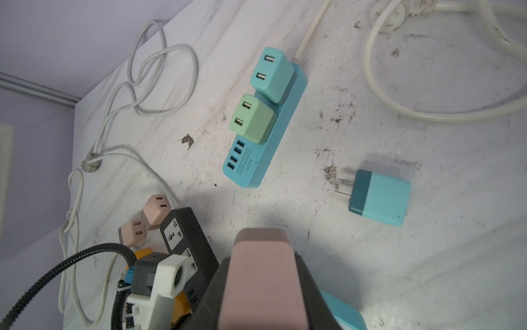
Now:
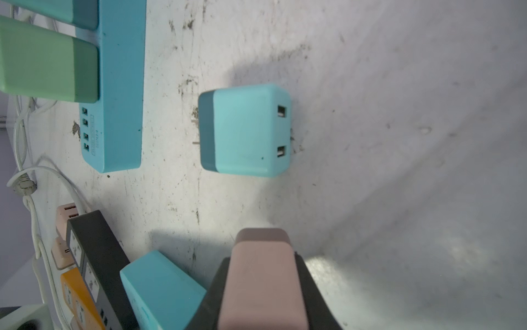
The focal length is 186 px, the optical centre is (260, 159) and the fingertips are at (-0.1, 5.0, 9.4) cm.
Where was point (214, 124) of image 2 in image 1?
[368, 189]
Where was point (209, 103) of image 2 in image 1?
[367, 177]
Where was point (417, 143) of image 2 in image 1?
[476, 229]
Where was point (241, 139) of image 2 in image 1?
[386, 203]
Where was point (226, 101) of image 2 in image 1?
[380, 180]
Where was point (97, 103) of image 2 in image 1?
[260, 144]
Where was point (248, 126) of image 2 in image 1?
[394, 198]
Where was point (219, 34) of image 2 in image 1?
[360, 134]
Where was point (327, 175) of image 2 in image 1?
[421, 232]
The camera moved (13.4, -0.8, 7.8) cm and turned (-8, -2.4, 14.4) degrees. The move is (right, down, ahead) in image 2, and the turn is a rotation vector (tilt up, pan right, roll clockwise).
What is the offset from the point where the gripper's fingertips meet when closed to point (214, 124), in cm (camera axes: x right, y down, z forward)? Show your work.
Match in image 1: (368, 189)
Lens distortion: small
Without the rotation = (368, 189) rotated by (8, 2.4, -14.4) degrees = (379, 134)
Parallax in x = 379 - 214 = 165 px
Pixels from centre = 379 - 260 = 119 px
Depth = (focal length × move right - pixels from centre × move ahead) / parallax = (186 × 13.4 - 119 × 7.8) / 165 = (2492.4 - 928.2) / 165 = 1564.2 / 165 = 9.5 cm
Right of the camera = (x - centre x) × depth / focal length = (214 - 260) × 9.5 / 186 = -2.3 cm
Down from the camera = (y - centre y) × depth / focal length = (124 - 159) × 9.5 / 186 = -1.8 cm
Offset = (right, down, depth) - fingertips = (-2.3, -1.8, 9.5) - (-0.1, 5.0, 9.4) = (-2.2, -6.8, 0.1) cm
Would closing now pinch that exact spot? no
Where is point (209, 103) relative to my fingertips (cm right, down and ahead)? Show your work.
Match in image 1: (367, 177)
Lens distortion: small
Without the rotation = (367, 177) rotated by (8, 2.4, -14.4) degrees = (376, 122)
Parallax in x = 376 - 209 = 167 px
Pixels from centre = 376 - 260 = 116 px
Depth = (focal length × move right - pixels from centre × move ahead) / parallax = (186 × 13.4 - 116 × 7.8) / 167 = (2492.4 - 904.8) / 167 = 1587.6 / 167 = 9.5 cm
Right of the camera = (x - centre x) × depth / focal length = (209 - 260) × 9.5 / 186 = -2.6 cm
Down from the camera = (y - centre y) × depth / focal length = (103 - 159) × 9.5 / 186 = -2.9 cm
Offset = (right, down, depth) - fingertips = (-2.6, -2.9, 9.5) - (-0.1, 5.0, 9.4) = (-2.5, -7.9, 0.1) cm
Would closing now pinch that exact spot? no
